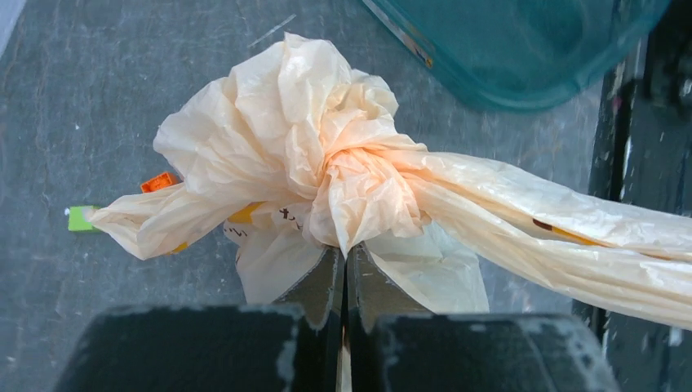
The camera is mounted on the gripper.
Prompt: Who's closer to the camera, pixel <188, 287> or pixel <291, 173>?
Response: Pixel <291, 173>.

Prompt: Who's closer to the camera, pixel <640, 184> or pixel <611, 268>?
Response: Pixel <611, 268>.

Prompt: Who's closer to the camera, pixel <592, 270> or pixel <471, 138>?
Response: Pixel <592, 270>.

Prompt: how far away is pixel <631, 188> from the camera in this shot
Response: Around 37.7 cm.

